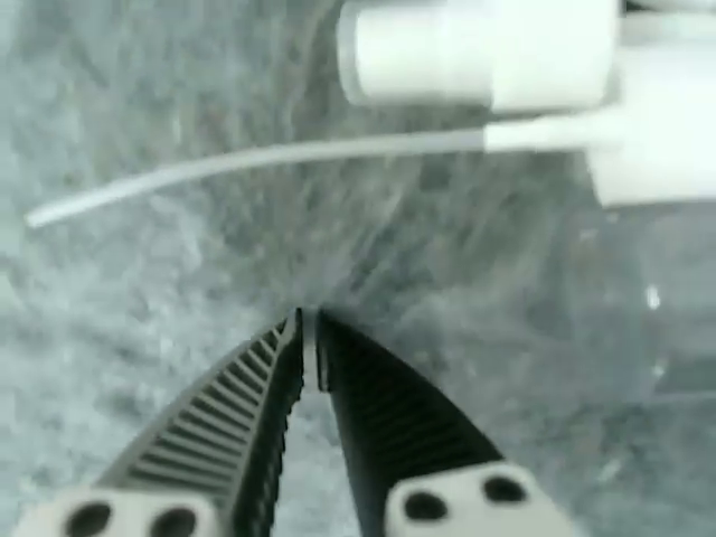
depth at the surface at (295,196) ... 11.0 centimeters.
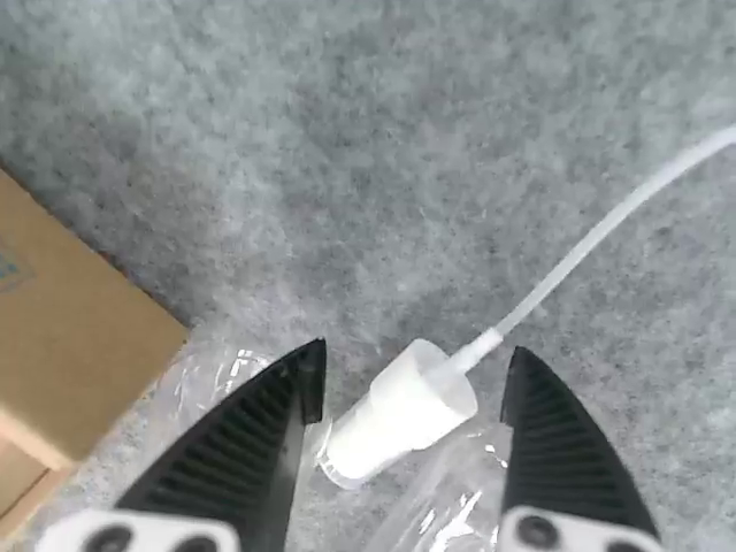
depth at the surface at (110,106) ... 12.2 centimeters.
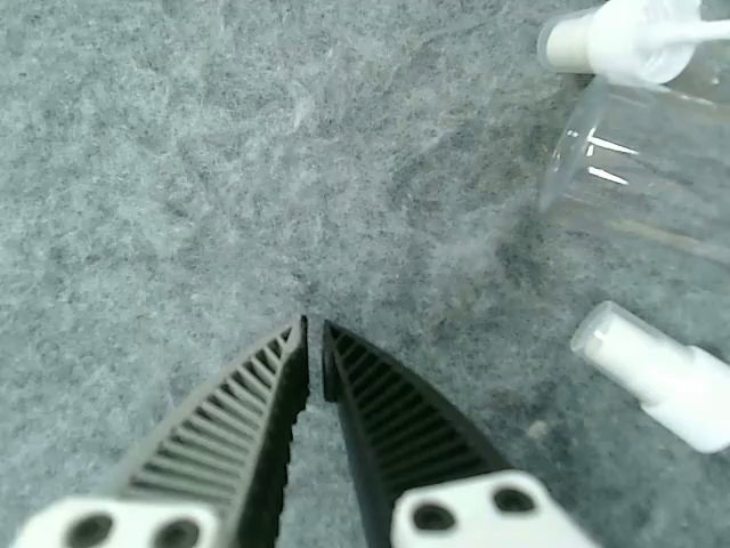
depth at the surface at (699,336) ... 13.9 centimeters.
